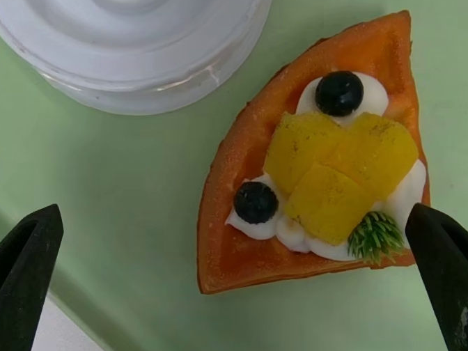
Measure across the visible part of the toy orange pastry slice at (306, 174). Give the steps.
Real size ≈ 6.8 cm
Opposite edges: (294, 60), (318, 274)
Size in the image = √((318 - 294)² + (274 - 60)²) = 215 px
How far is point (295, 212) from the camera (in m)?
0.127
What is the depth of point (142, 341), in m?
0.184
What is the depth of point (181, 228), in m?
0.181
